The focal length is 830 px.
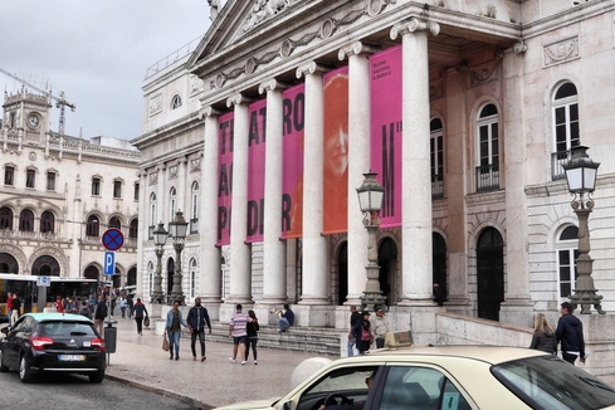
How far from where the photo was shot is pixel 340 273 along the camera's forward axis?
35.9 m

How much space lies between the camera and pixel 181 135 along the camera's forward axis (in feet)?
162

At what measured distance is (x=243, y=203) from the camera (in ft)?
111

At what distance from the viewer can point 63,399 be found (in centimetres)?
1499

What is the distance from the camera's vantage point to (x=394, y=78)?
26119 mm

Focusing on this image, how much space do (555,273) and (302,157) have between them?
387 inches

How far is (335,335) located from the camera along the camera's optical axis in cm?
2675

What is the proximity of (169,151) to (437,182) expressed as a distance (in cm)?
2447

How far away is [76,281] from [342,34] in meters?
32.1

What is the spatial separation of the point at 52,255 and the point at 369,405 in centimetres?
7344

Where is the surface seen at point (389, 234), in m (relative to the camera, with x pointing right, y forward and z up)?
(3.18, 32.75, -1.14)

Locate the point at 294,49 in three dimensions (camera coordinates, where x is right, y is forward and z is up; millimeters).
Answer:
(-478, 30891, 5808)

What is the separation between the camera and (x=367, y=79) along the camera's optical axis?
2745 centimetres

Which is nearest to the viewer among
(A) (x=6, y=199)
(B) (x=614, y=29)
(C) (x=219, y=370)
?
(C) (x=219, y=370)

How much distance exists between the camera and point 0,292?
5000 cm

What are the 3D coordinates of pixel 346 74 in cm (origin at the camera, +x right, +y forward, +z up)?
(132, 2836, 446)

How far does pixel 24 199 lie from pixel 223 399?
64.6 meters

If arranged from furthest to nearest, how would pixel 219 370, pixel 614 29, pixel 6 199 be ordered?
pixel 6 199 > pixel 614 29 > pixel 219 370

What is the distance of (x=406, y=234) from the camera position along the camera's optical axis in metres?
25.2

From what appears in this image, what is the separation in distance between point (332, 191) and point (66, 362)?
13055 millimetres

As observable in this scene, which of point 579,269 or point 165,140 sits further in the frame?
point 165,140

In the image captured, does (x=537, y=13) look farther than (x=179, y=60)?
No

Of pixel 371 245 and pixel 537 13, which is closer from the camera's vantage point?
pixel 371 245
